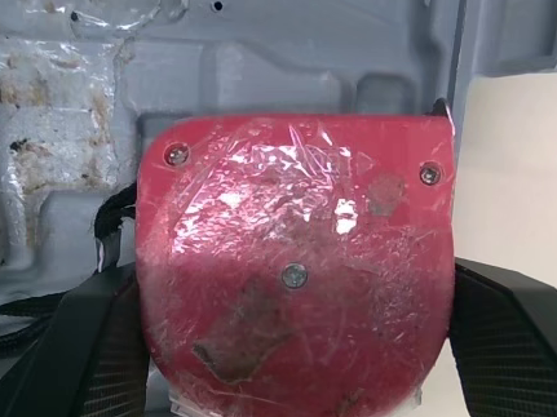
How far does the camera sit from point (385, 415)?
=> 8.9 cm
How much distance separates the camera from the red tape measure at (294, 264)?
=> 8.7 cm
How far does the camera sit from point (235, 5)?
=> 11.5 cm
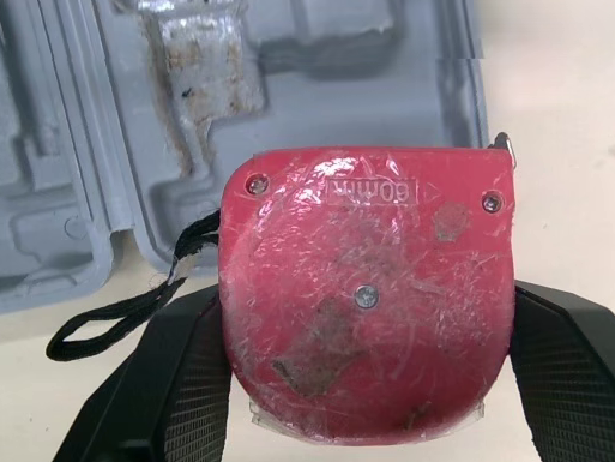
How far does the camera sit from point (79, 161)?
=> 16.6 cm
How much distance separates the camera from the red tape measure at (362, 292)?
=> 8.6 cm
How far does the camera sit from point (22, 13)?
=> 16.1 cm
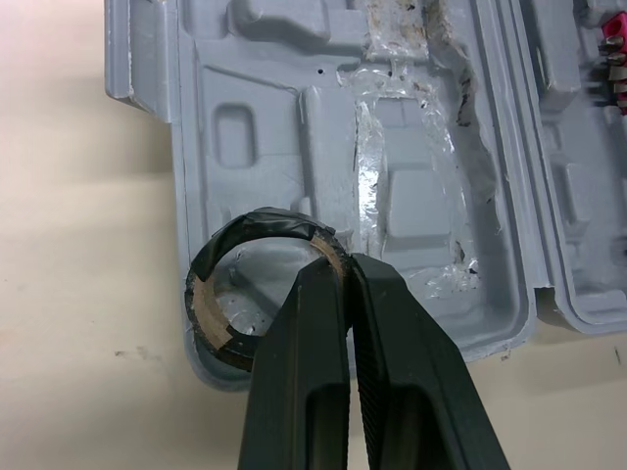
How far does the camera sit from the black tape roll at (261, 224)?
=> 9.7 cm
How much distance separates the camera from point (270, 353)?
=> 6.5 cm
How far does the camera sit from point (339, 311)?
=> 7.2 cm
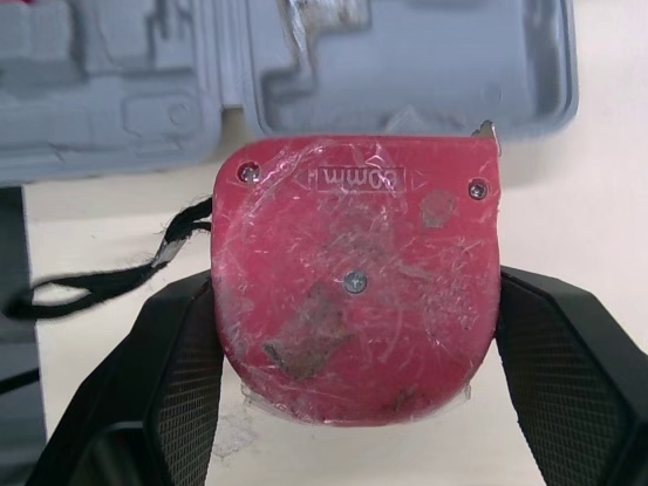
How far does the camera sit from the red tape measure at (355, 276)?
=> 8.8 cm
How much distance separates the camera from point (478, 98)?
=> 18.5 cm
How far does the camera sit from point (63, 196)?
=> 17.5 cm
